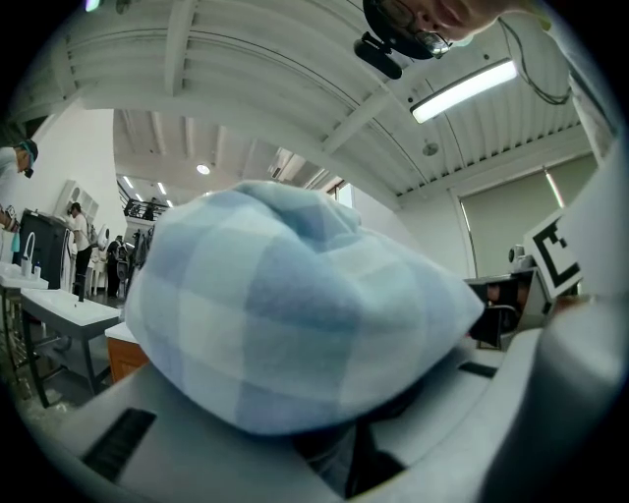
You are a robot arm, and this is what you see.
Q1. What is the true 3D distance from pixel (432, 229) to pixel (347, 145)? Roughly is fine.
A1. around 2.1 meters

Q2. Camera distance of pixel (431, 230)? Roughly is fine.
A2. around 2.3 meters

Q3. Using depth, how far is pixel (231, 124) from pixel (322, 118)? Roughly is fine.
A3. around 1.0 meters

